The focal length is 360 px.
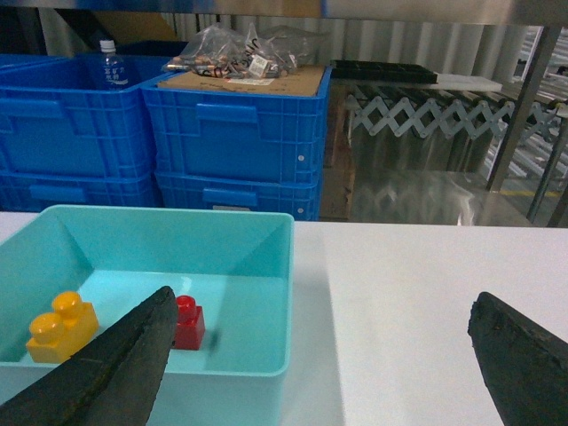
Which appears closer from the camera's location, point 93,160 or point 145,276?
point 145,276

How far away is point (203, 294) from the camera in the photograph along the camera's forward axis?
18.15 inches

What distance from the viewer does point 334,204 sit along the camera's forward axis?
1149 millimetres

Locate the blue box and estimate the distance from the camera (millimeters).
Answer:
[267,374], 247 millimeters

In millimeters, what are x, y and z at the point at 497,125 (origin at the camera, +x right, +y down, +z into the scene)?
(900, -415, 1521)

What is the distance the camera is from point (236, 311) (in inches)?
17.21

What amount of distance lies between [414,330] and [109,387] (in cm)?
41.7

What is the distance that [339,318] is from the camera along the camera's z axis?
0.439 metres

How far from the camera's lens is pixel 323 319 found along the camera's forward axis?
1.431 feet

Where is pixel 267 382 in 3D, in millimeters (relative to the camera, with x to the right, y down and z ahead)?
(-15, 113, 250)

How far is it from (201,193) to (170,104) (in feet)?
0.564

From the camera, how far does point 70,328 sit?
1.165 ft

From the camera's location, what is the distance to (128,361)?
7.4 centimetres

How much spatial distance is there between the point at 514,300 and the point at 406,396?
0.244 m

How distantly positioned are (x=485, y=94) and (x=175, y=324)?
72.86 inches

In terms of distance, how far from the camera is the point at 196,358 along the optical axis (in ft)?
1.229

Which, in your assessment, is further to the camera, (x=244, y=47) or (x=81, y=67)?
(x=81, y=67)

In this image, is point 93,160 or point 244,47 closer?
point 93,160
